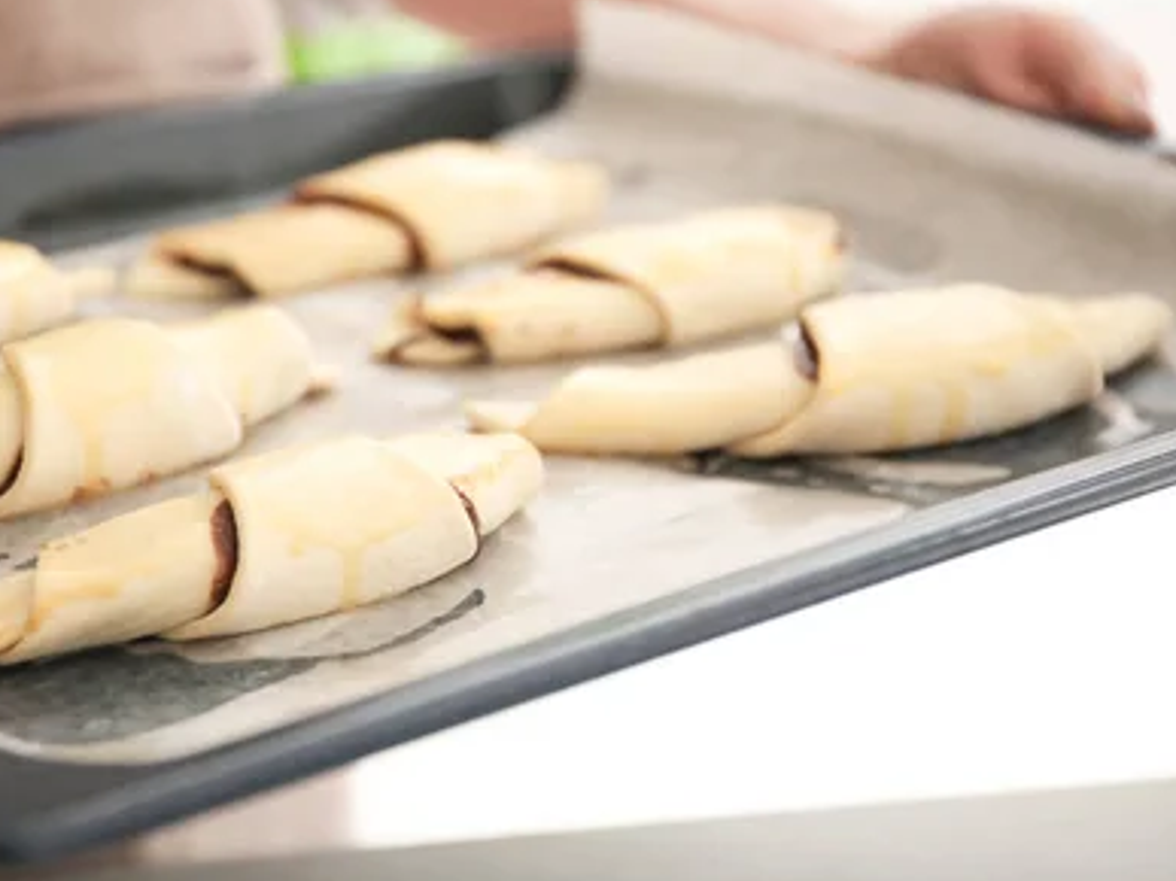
From the camera, how far is the rolled dough pastry @ 852,381?
61.1 cm
From the camera, how far is the spot at pixel 399,536?
55.8 cm
From the camera, how far is the spot at pixel 609,481?
60.2 cm
